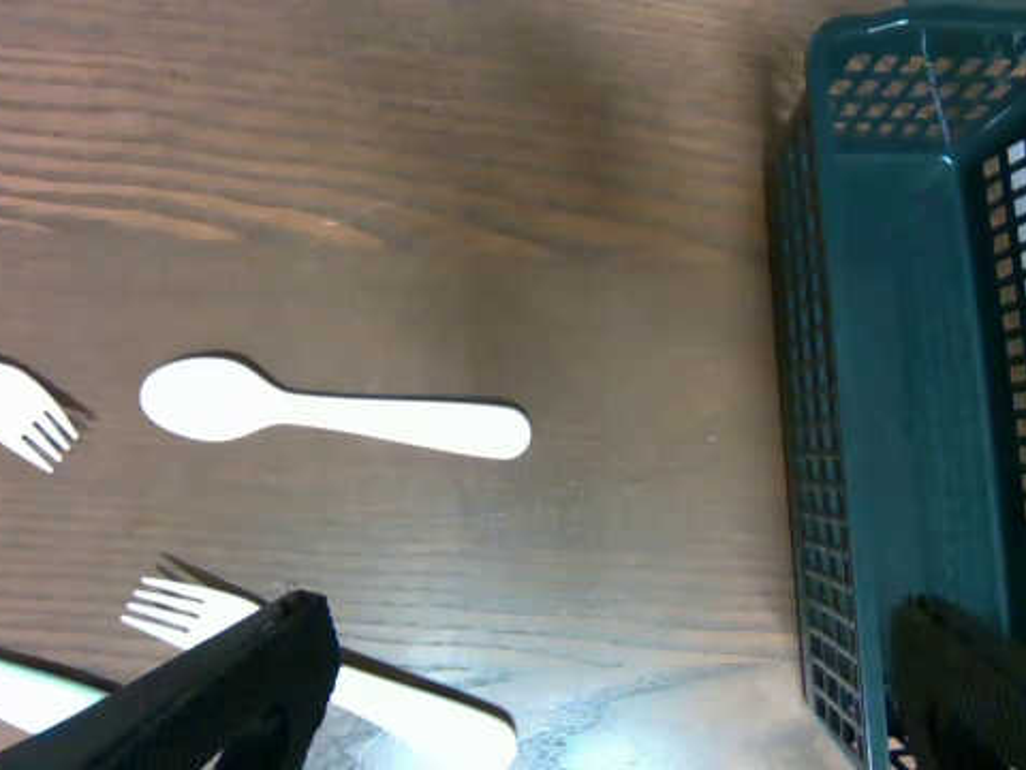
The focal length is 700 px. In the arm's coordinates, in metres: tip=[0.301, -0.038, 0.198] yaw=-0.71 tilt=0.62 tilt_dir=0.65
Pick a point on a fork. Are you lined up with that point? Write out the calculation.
Fork: at (5, 407)
Going straight down, the gripper lands at: (531, 531)
Error right in the image ≈ -0.212 m
Error up in the image ≈ 0.049 m
Image right, in the arm's axes = (cos(yaw), sin(yaw)) = (cos(-0.71), sin(-0.71)) = (0.758, -0.652)
Image up, in the arm's axes = (-sin(yaw), cos(yaw)) = (0.652, 0.758)
Move = error right * image right + error up * image up = -0.212 * (0.758, -0.652) + 0.049 * (0.652, 0.758) = (-0.129, 0.175) m
Target = tip + move = (0.301, -0.038) + (-0.129, 0.175) = (0.172, 0.137) m
Length of the move = sqrt((-0.129)^2 + 0.175^2) = 0.217 m
Lined up (within 0.02 m)? 0.217 >= 0.02, so no
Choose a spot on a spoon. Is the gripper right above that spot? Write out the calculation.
Spoon: at (334, 413)
Going straight down, the gripper lands at: (531, 531)
Error right in the image ≈ -0.085 m
Error up in the image ≈ 0.050 m
Image right, in the arm's axes = (cos(yaw), sin(yaw)) = (cos(-0.71), sin(-0.71)) = (0.758, -0.652)
Image up, in the arm's axes = (-sin(yaw), cos(yaw)) = (0.652, 0.758)
Move = error right * image right + error up * image up = -0.085 * (0.758, -0.652) + 0.050 * (0.652, 0.758) = (-0.032, 0.093) m
Target = tip + move = (0.301, -0.038) + (-0.032, 0.093) = (0.269, 0.055) m
Length of the move = sqrt((-0.032)^2 + 0.093^2) = 0.098 m
Lined up (within 0.02 m)? 0.098 >= 0.02, so no
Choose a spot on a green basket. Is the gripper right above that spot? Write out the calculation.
Green basket: at (836, 428)
Going straight down, the gripper lands at: (531, 531)
Error right in the image ≈ 0.099 m
Error up in the image ≈ 0.040 m
Image right, in the arm's axes = (cos(yaw), sin(yaw)) = (cos(-0.71), sin(-0.71)) = (0.758, -0.652)
Image up, in the arm's axes = (-sin(yaw), cos(yaw)) = (0.652, 0.758)
Move = error right * image right + error up * image up = 0.099 * (0.758, -0.652) + 0.040 * (0.652, 0.758) = (0.101, -0.034) m
Target = tip + move = (0.301, -0.038) + (0.101, -0.034) = (0.402, -0.072) m
Length of the move = sqrt(0.101^2 + (-0.034)^2) = 0.107 m
Lined up (within 0.02 m)? 0.107 >= 0.02, so no
